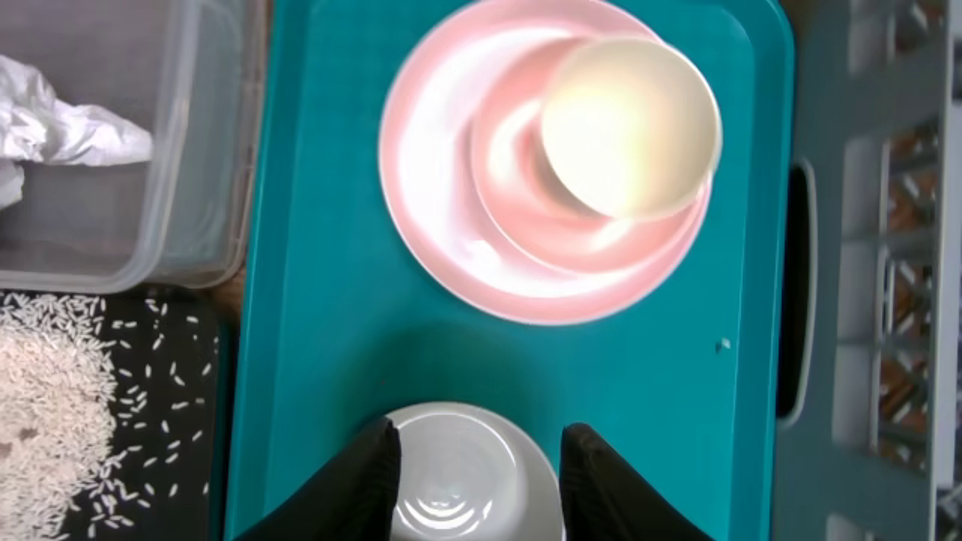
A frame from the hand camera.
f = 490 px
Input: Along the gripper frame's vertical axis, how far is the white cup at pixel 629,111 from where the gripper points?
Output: up by 1.7 in
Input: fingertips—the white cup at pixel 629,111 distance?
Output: approx. 6.0 in
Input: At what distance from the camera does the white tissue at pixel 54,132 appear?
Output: approx. 9.5 in
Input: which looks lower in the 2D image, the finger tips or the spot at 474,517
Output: the spot at 474,517
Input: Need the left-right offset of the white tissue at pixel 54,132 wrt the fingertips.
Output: left by 8.4 in
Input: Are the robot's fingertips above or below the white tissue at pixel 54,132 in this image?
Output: below
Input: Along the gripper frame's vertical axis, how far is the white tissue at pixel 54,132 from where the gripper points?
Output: up by 1.1 in
